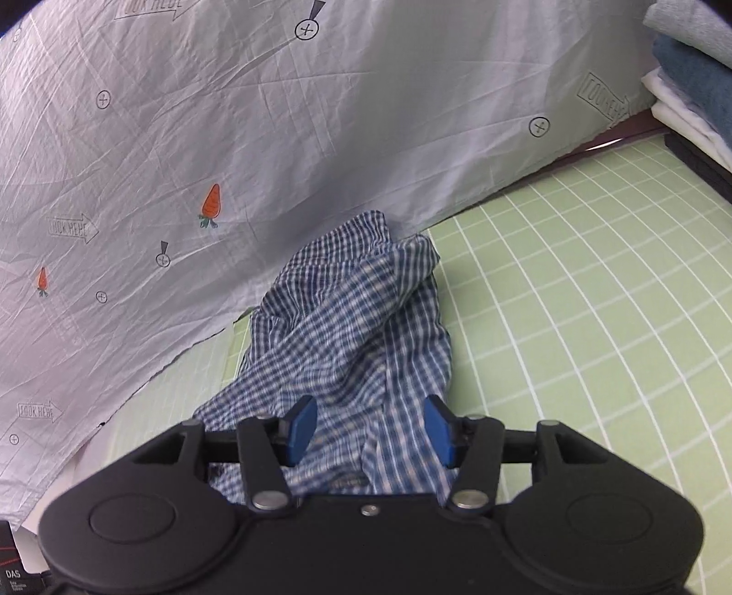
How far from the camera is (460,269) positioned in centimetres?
35.3

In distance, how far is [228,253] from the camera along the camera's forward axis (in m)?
0.474

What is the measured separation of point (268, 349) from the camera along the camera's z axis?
0.376m

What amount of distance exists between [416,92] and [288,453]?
384 mm

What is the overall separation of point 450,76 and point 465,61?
2.7 cm

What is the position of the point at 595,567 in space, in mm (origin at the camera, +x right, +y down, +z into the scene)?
(34, 38, 32)

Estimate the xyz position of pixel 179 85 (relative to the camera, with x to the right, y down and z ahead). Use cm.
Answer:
(-23.9, -28.3, 29.4)

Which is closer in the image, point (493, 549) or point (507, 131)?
point (493, 549)

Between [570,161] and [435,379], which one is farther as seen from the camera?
[570,161]

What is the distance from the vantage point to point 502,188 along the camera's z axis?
391 millimetres

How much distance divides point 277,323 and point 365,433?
21.6 cm

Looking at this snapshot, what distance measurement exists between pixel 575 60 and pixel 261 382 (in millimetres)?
500

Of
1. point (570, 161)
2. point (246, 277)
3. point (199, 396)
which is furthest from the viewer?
point (246, 277)

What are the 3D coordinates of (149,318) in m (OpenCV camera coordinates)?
(-0.419, 0.004, 0.538)

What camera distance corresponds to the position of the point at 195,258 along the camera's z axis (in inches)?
18.78

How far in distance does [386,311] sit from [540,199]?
25.4cm

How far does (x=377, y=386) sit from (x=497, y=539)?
21.3 cm

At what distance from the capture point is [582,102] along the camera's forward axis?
0.951ft

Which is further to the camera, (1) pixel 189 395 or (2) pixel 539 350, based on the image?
(1) pixel 189 395

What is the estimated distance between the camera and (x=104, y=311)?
0.509 metres

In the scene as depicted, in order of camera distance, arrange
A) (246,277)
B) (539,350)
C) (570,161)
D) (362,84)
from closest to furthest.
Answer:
1. (539,350)
2. (362,84)
3. (570,161)
4. (246,277)

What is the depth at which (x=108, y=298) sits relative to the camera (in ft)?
1.632

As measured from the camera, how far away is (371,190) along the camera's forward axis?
1.385 feet
